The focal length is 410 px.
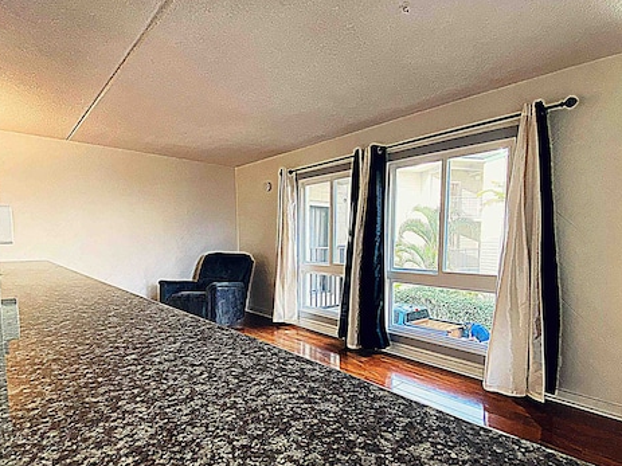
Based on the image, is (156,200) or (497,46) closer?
(497,46)

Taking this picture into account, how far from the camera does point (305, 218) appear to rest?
5216 mm

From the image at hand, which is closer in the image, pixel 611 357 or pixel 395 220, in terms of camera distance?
pixel 611 357

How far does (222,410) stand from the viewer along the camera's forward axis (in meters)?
0.42

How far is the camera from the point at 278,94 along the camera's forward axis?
322 centimetres

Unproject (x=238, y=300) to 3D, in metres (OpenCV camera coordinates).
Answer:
(-0.93, 0.87, 5.12)

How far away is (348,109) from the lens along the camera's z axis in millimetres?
3591

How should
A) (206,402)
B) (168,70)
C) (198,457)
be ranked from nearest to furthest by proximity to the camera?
(198,457)
(206,402)
(168,70)

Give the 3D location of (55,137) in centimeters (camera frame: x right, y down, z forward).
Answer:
(-279, -103, 451)

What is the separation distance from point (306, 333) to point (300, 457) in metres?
4.58

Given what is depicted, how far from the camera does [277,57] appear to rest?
8.43 ft

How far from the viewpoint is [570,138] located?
2771 millimetres

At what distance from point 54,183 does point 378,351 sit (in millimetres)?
3978

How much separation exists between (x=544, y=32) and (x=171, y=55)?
2105mm

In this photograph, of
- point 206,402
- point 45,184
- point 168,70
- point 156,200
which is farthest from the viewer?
point 156,200

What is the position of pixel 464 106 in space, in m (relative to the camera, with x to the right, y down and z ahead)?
(1.22, -0.99, 3.37)

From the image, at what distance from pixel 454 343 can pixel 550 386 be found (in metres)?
0.85

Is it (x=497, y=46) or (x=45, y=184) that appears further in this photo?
(x=45, y=184)

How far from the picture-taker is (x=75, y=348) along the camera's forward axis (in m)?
0.65

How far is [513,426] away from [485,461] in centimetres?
255

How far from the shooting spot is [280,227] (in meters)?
5.25

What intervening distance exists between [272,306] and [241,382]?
203 inches

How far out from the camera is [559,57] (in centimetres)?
260
